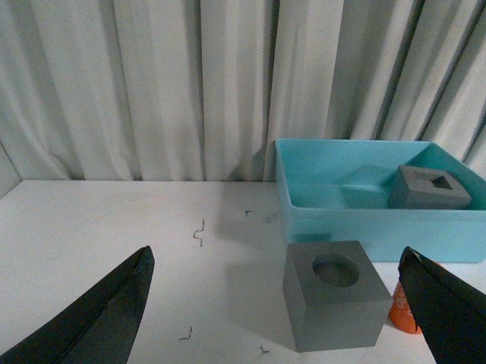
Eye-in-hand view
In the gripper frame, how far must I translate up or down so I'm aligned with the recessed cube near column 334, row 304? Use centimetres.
17.4 down
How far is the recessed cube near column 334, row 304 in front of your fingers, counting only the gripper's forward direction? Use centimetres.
11.6
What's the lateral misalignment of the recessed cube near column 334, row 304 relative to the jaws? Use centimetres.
7.9 to the right
